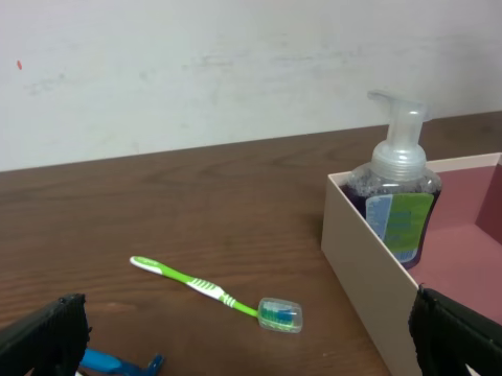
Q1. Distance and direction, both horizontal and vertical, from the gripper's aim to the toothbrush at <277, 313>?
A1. Shift it 1.2 inches to the right and 5.6 inches down.

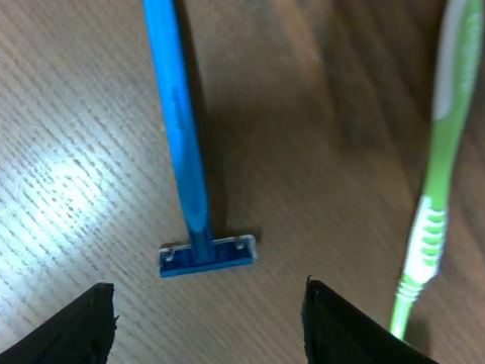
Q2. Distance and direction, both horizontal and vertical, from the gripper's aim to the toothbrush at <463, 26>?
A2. Shift it 3.8 inches to the right and 2.8 inches up.

